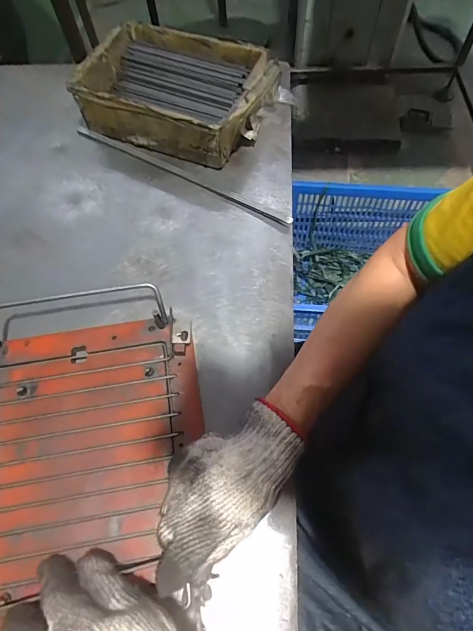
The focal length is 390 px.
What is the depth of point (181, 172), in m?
0.556
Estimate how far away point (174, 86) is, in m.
0.541
